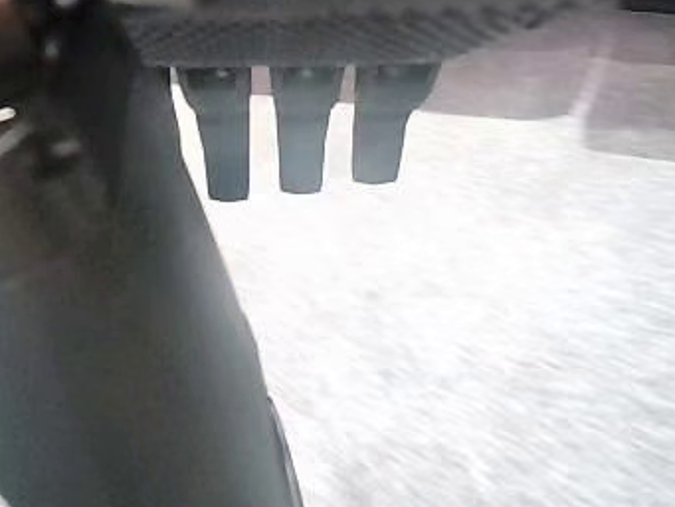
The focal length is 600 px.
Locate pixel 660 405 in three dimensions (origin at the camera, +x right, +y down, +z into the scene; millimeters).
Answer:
(217, 103, 450)

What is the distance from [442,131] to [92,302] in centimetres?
65.0

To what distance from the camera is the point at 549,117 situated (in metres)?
0.639

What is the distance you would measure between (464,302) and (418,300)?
0.039m

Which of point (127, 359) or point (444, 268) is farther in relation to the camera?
point (444, 268)

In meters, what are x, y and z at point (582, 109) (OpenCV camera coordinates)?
(0.240, -0.144, 0.632)

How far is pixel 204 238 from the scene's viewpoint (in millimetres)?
66

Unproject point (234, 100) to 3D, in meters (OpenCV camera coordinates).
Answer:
(-0.019, -0.029, 0.109)

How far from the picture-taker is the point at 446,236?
0.588 metres

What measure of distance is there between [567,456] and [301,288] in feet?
0.882

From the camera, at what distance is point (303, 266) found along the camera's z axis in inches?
24.28

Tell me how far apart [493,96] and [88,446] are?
680mm

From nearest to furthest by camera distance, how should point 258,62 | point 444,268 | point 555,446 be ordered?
point 258,62
point 555,446
point 444,268

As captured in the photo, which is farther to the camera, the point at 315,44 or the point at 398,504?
the point at 398,504

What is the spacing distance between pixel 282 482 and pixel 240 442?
1.6 centimetres

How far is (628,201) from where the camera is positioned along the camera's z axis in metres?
0.555

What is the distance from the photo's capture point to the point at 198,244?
0.211 feet

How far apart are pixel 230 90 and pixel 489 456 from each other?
0.415 meters

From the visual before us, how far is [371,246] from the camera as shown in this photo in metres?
0.609

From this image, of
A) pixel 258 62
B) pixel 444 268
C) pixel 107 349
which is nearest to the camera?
pixel 107 349

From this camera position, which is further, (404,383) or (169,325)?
(404,383)

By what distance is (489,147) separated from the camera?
639 mm

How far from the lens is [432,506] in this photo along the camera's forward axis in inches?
17.71
